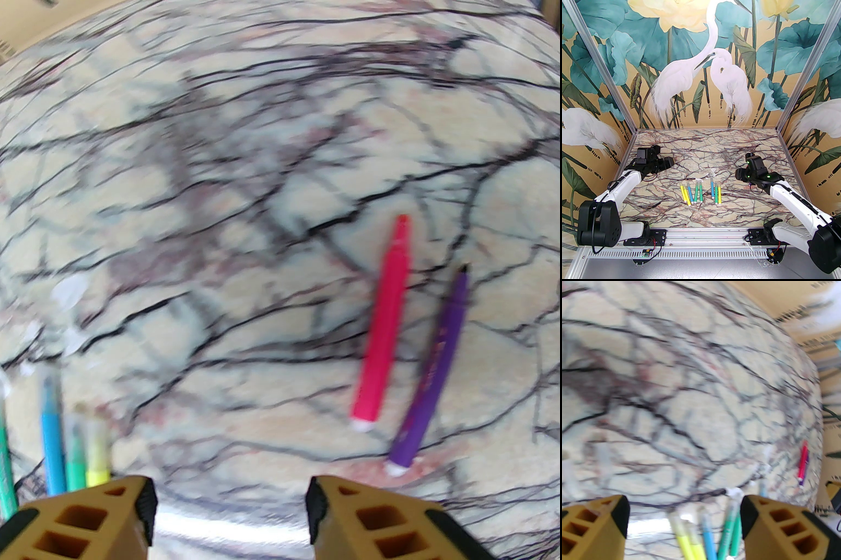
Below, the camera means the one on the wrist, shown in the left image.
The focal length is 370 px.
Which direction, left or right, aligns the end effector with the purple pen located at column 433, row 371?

Right.

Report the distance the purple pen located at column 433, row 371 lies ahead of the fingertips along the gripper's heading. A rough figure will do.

7 cm.

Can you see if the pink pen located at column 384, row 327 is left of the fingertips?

No.

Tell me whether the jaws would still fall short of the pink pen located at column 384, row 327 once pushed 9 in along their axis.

No.

